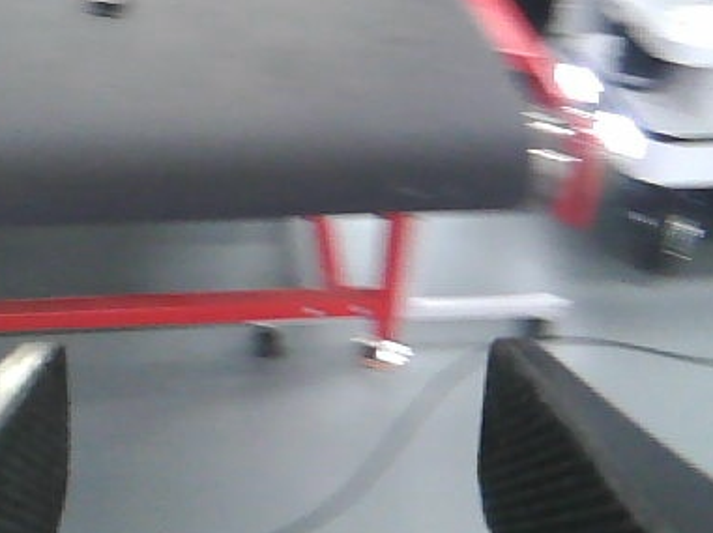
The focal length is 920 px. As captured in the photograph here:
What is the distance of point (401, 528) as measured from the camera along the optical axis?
139.7 cm

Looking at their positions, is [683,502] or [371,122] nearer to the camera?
[683,502]

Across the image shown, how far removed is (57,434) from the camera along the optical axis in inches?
4.42

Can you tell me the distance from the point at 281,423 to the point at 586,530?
1.47m

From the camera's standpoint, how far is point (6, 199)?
685 mm

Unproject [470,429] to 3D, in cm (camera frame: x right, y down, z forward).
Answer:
(18.3, 26.2, 156.2)

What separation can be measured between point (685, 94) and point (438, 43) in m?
1.16

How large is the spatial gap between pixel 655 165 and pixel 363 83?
50.06 inches

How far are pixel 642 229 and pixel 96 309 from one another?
1.23 meters

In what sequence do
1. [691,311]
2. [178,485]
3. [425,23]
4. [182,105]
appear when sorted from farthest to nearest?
[691,311], [178,485], [425,23], [182,105]

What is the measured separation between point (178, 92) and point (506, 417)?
681 mm

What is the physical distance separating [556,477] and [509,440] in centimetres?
1.3

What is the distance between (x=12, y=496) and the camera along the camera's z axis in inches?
3.77

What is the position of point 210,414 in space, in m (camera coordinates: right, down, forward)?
(-0.240, 0.242, 1.534)

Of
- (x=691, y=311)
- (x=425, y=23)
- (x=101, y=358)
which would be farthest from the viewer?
(x=691, y=311)

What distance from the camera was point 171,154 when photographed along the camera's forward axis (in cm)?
71.7

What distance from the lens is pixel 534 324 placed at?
5.955 feet

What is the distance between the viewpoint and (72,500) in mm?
1375

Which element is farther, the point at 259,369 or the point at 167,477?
the point at 259,369

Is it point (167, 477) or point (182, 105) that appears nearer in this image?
point (182, 105)

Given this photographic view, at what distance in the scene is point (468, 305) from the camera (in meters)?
1.79

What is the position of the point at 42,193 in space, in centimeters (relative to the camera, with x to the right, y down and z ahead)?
(-24.0, -5.5, 68.8)

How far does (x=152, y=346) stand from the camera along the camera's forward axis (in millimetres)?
1649
